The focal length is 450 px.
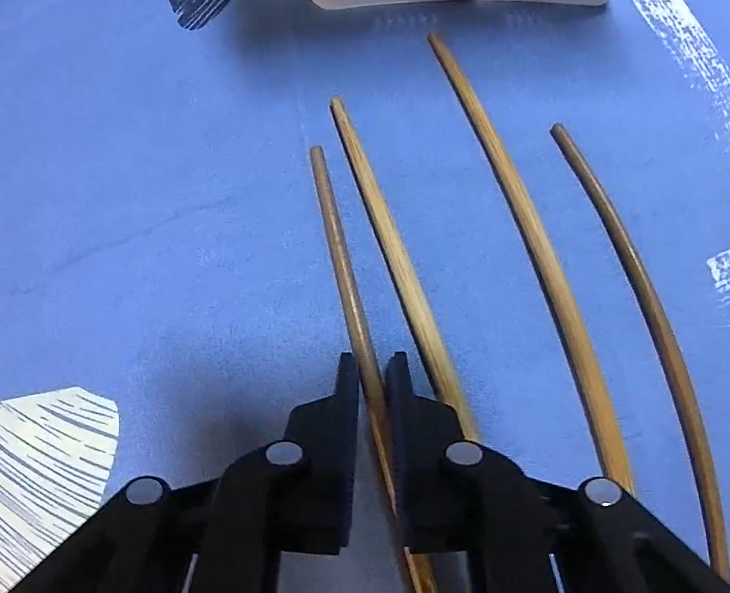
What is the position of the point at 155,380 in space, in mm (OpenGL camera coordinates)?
(-69, -29, -136)

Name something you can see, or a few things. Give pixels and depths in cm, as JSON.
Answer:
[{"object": "blue tablecloth", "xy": [121, 191], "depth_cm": 14.5}]

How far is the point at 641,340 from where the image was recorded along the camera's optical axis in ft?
0.42

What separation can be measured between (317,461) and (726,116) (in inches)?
8.30

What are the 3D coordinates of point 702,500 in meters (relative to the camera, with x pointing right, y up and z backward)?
(0.126, -0.081, -0.119)

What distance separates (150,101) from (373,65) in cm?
8.9

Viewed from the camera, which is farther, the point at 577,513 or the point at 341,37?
the point at 341,37

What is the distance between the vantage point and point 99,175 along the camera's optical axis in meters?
0.15

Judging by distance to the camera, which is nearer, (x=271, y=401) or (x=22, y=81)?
(x=271, y=401)

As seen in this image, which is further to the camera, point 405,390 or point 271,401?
point 271,401

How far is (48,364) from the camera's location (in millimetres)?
138

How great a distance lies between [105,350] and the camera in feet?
0.45

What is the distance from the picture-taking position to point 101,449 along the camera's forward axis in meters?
0.13

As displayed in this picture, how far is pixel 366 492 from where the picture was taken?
5.03 inches

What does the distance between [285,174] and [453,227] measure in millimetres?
58

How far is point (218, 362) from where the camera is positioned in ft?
0.45

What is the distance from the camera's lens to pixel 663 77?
0.14 meters

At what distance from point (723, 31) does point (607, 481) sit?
235mm
